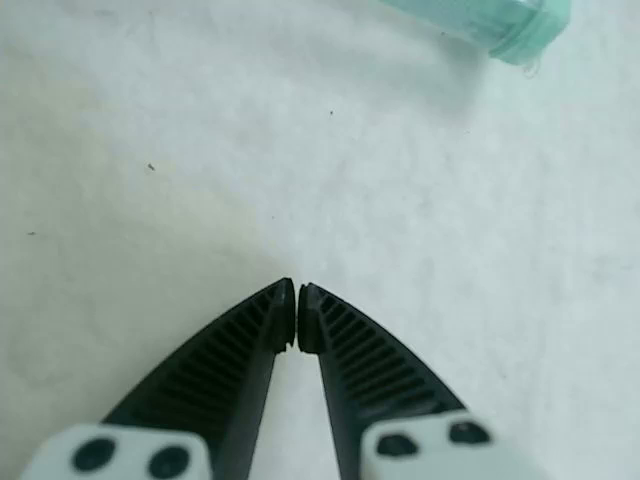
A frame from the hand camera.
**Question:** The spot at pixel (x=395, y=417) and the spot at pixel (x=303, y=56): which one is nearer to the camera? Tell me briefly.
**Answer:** The spot at pixel (x=395, y=417), by the look of it.

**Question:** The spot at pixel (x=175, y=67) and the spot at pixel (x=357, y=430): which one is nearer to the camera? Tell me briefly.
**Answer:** The spot at pixel (x=357, y=430), by the look of it.

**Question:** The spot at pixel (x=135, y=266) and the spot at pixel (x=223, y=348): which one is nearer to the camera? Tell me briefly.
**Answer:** The spot at pixel (x=223, y=348), by the look of it.

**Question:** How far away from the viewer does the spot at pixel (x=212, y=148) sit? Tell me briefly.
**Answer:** About 163mm.

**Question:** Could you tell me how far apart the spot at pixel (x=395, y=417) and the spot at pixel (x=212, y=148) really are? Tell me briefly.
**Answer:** I get 113mm.

